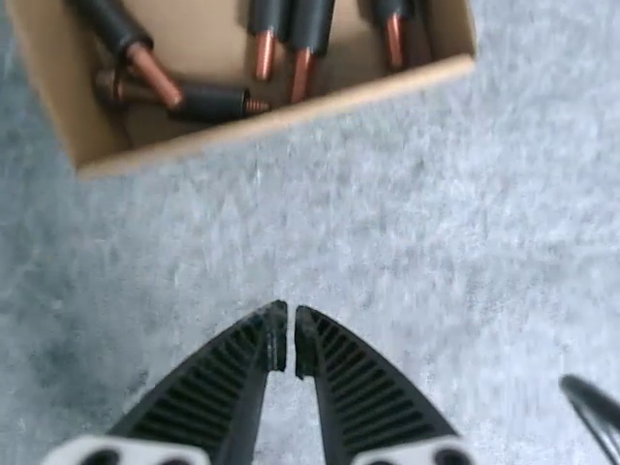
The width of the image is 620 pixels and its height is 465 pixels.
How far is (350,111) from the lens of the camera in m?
0.21

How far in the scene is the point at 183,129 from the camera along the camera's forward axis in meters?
0.21

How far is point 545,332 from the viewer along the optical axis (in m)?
0.23

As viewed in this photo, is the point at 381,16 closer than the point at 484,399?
Yes

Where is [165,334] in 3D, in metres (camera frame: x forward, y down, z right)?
(0.236, 0.055, -0.083)

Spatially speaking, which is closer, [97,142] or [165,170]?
[97,142]

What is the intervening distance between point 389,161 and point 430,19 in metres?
0.06

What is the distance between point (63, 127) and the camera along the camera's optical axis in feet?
0.55

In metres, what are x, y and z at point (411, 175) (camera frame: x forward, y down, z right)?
(0.216, -0.028, 0.045)

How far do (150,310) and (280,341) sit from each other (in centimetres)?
14.5

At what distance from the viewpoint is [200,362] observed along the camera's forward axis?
0.10m

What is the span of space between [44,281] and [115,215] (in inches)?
2.14

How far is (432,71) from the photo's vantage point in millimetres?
158

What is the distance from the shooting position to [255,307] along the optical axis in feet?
0.76

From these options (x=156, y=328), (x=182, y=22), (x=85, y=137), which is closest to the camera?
(x=85, y=137)

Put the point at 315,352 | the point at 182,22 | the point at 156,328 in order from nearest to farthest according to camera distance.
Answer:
1. the point at 315,352
2. the point at 182,22
3. the point at 156,328

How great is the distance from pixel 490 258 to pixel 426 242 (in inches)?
1.32

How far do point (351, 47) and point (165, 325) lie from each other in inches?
6.66

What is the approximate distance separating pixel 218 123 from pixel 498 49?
134mm

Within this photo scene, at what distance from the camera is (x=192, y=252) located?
227 mm

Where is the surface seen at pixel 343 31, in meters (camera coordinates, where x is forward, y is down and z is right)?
(0.200, -0.092, 0.011)

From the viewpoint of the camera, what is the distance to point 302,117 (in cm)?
16.3

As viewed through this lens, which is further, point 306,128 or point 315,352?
point 306,128
